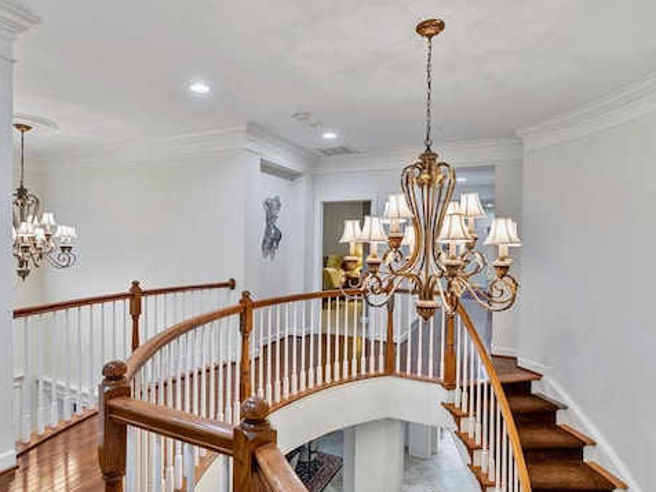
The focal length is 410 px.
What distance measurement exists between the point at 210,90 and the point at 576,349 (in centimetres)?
423

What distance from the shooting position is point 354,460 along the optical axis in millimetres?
4774

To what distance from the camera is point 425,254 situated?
2527 millimetres

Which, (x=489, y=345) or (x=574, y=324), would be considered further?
(x=489, y=345)

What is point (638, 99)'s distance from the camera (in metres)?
3.51

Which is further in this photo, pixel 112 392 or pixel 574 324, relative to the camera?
pixel 574 324

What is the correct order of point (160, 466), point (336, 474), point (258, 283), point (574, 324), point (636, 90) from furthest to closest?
point (336, 474) > point (258, 283) > point (574, 324) > point (636, 90) > point (160, 466)

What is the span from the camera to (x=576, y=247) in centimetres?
421

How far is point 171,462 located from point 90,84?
303 centimetres

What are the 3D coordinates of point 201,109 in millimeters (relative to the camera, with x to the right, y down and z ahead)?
(-1255, -1344, 3946)

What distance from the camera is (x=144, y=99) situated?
366 cm

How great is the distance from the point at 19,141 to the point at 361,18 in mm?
5006

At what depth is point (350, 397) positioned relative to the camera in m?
4.26

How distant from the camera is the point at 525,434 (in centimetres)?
409

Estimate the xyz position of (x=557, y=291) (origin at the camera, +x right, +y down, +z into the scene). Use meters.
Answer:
(2.40, 0.48, 4.44)

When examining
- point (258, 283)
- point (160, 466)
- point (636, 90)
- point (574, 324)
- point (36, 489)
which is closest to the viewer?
point (160, 466)

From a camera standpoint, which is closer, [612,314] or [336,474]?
[612,314]

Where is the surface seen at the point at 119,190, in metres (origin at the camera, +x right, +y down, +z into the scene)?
(-2.91, -0.76, 5.45)

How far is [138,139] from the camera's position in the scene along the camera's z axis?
5.04m

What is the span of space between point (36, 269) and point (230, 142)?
12.8 ft

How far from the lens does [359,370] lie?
458 centimetres

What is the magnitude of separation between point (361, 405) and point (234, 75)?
3.44 meters

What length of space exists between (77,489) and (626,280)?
14.0ft
